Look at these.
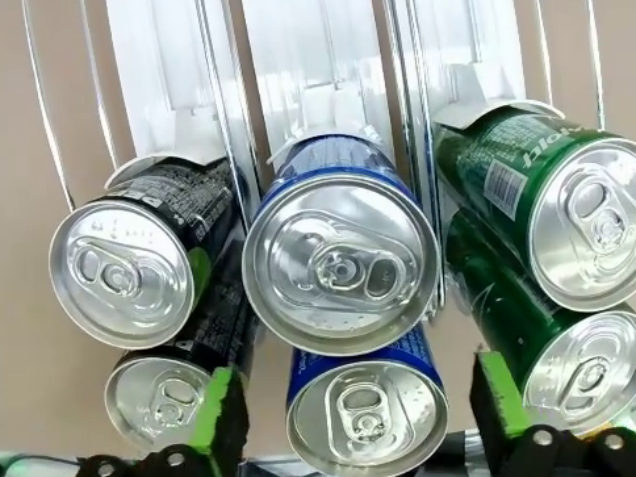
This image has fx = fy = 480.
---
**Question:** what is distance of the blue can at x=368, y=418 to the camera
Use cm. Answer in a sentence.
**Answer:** The scene depth at the blue can at x=368, y=418 is 13.8cm.

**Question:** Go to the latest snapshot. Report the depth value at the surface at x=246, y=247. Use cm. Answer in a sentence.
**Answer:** The estimated depth of the surface at x=246, y=247 from the camera is 12.1cm.

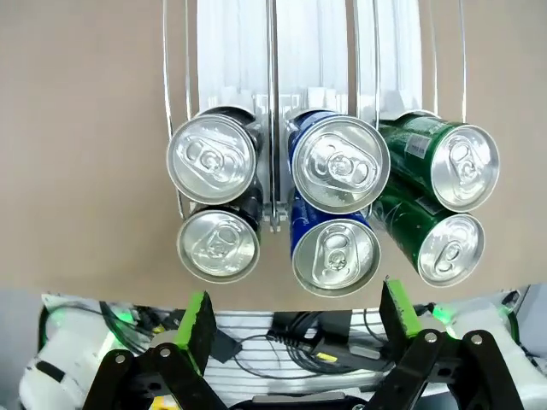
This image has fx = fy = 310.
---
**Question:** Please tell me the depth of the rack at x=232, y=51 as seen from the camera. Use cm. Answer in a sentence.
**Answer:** From the lens, the rack at x=232, y=51 is about 25.5cm away.

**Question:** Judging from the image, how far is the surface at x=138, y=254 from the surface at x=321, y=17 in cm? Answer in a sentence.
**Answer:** The distance of the surface at x=138, y=254 from the surface at x=321, y=17 is about 31.8cm.

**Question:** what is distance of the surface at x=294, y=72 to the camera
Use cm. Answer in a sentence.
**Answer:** Seen from the camera, the surface at x=294, y=72 lies at a depth of 26.2cm.

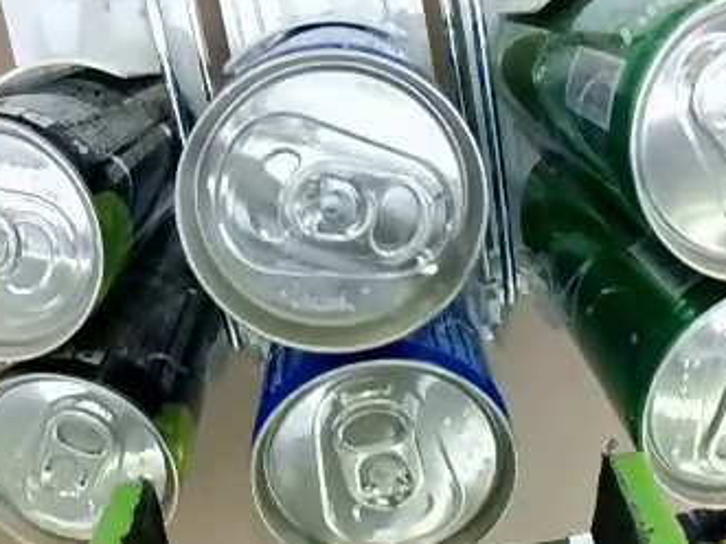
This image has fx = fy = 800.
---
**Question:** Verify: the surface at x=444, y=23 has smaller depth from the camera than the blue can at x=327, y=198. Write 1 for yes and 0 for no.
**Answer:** 0

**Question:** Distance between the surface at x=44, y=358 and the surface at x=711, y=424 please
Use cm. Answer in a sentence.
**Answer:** As the crow flies, the surface at x=44, y=358 to the surface at x=711, y=424 is 14.0cm.

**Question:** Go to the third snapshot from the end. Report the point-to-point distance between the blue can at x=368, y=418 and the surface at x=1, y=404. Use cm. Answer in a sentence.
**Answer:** The blue can at x=368, y=418 and the surface at x=1, y=404 sit about 35.4cm from each other.

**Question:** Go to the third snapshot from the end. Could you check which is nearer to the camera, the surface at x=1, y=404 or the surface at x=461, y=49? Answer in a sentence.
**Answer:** In the comparison between the surface at x=1, y=404 and the surface at x=461, y=49, the closer to the camera is the surface at x=461, y=49.

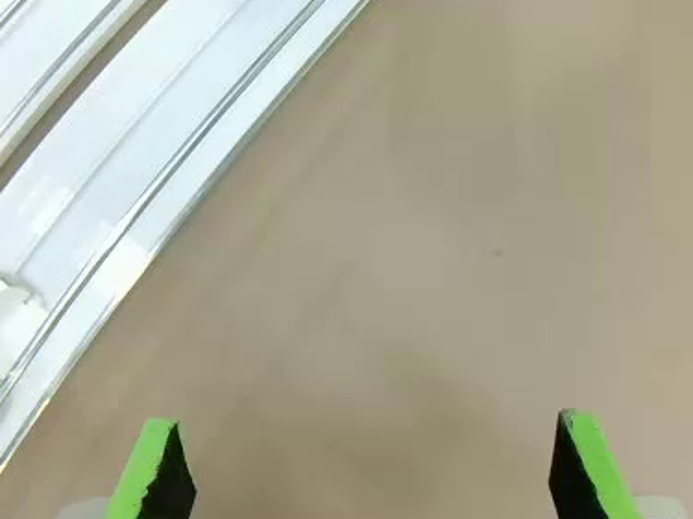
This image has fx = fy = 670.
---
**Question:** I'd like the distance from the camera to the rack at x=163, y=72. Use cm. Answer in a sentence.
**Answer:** In camera coordinates, the rack at x=163, y=72 has a depth of 25.4cm.

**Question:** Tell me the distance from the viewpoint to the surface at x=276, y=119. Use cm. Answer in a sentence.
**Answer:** The distance from the camera to the surface at x=276, y=119 is 26.3cm.

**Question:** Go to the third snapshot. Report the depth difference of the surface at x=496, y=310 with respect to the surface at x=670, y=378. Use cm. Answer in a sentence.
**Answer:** Subtracting the depth of the surface at x=670, y=378 from that of the surface at x=496, y=310 gives 14.1cm.

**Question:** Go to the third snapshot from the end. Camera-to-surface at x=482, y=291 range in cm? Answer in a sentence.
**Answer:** The surface at x=482, y=291 sits 35.3cm from the camera.

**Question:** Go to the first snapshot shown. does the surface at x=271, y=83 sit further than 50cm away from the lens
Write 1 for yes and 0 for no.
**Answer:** 0

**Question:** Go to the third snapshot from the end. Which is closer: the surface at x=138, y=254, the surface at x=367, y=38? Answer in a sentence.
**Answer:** Between the surface at x=138, y=254 and the surface at x=367, y=38, the one that comes first in depth is the surface at x=367, y=38.

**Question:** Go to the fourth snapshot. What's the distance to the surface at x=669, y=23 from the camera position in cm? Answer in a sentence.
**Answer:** Along the camera's viewing axis, the surface at x=669, y=23 is 29.2cm out.

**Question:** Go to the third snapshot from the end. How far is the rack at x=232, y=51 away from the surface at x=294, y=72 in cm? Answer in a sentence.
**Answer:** In the real scene, the rack at x=232, y=51 and the surface at x=294, y=72 are separated by 6.0cm, point to point.

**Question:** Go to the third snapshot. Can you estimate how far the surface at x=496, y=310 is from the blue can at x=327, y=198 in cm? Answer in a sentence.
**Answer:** The surface at x=496, y=310 lies at a distance from the blue can at x=327, y=198 of about 16.8cm.

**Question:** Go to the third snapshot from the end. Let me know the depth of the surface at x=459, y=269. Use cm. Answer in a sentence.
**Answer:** The distance from the camera to the surface at x=459, y=269 is 17.5cm.

